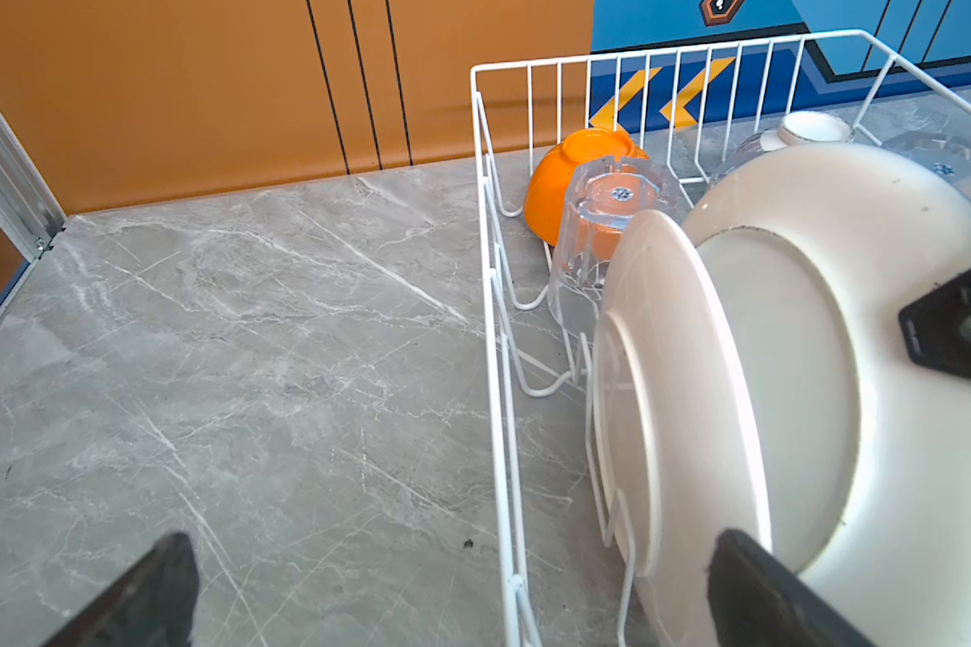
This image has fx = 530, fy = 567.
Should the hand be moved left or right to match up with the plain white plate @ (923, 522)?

Right

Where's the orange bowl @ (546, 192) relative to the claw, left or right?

Right

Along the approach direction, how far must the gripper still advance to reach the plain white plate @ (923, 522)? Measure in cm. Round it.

4 cm

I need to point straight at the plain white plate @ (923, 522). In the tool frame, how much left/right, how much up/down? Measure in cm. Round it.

Right by 13 cm / down by 4 cm

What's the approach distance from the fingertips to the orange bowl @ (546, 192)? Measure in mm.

340 mm

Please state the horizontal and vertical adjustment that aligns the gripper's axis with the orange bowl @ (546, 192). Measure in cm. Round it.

Right by 8 cm / down by 6 cm

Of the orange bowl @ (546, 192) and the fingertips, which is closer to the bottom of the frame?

The fingertips

